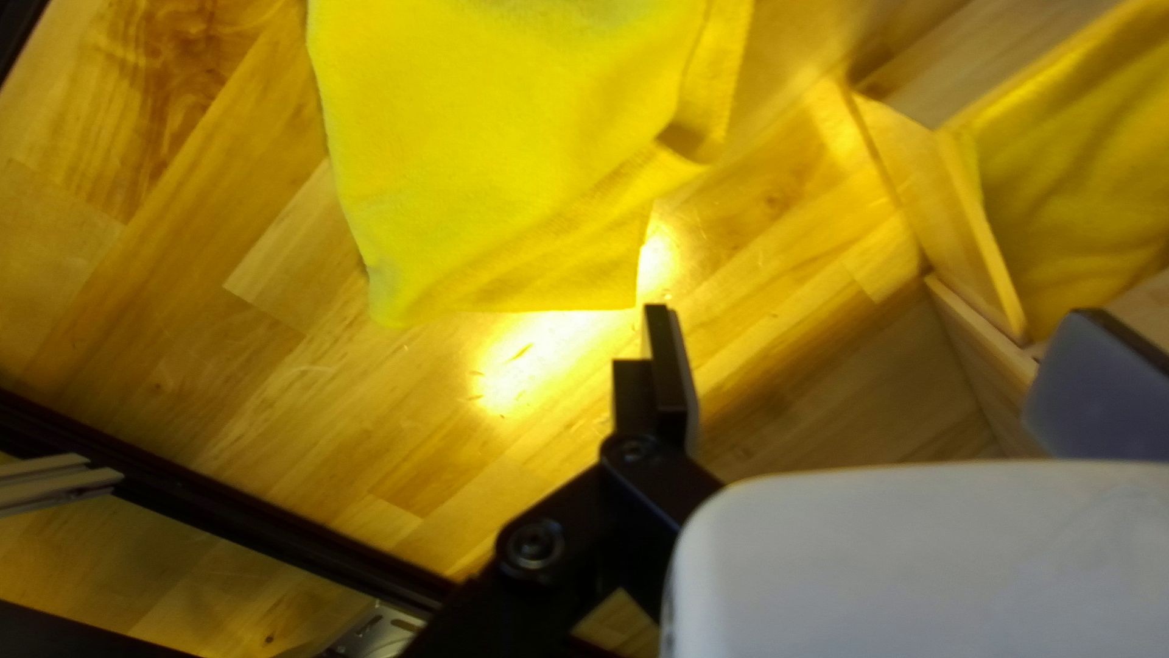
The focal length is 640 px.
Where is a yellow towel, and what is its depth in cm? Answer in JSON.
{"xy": [525, 113], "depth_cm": 23.4}
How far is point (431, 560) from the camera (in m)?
0.457
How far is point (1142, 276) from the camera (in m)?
0.335
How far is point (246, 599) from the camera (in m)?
0.452
